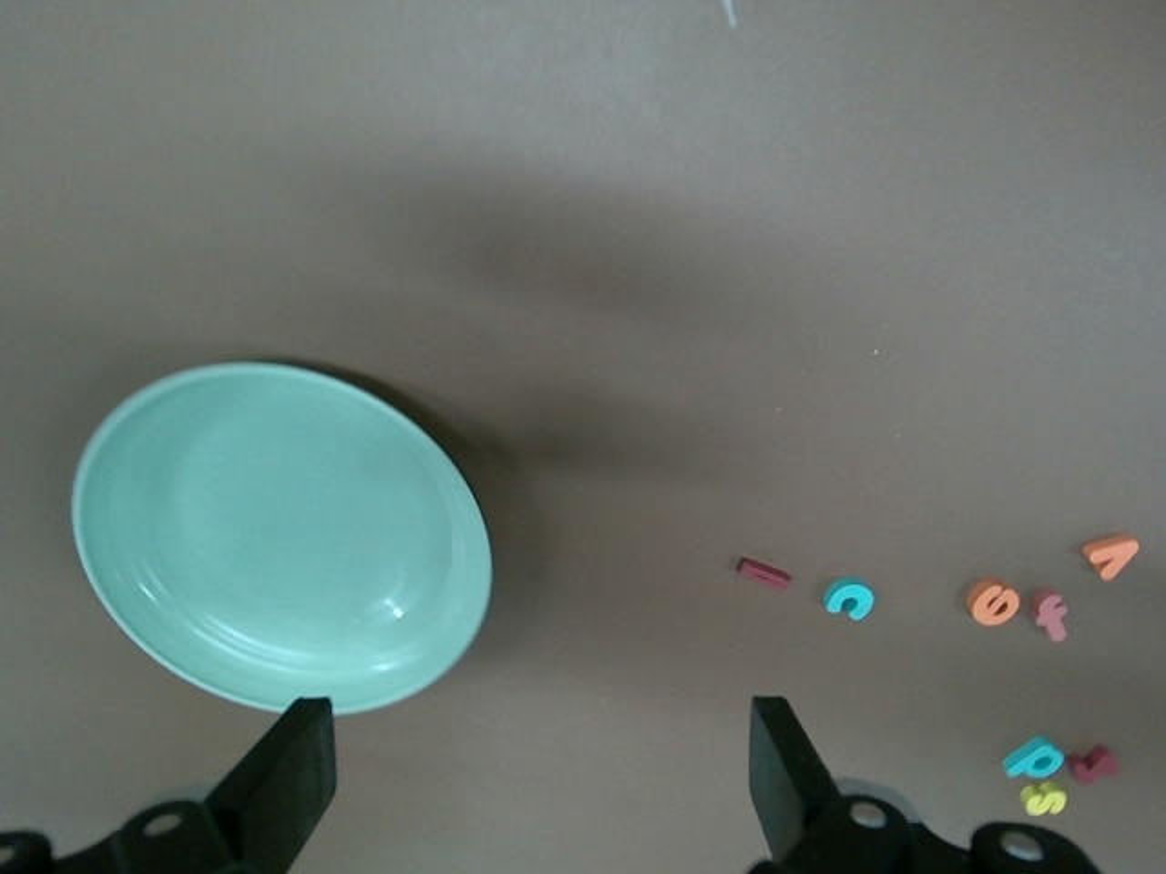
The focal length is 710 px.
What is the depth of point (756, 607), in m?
0.388
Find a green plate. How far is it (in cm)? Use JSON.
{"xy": [274, 528], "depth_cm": 35.7}
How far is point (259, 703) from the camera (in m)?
0.370
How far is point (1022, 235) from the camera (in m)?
0.310
